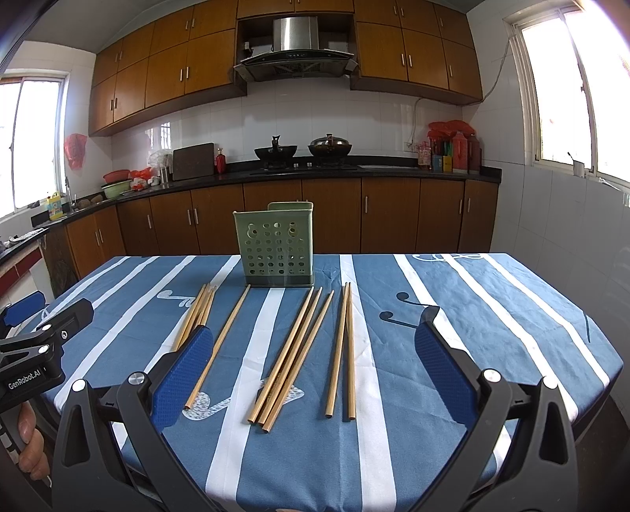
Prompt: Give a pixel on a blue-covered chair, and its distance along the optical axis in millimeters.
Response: I don't see a blue-covered chair.

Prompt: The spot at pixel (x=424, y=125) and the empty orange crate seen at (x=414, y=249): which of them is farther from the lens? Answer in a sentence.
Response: The camera can't see the empty orange crate from here.

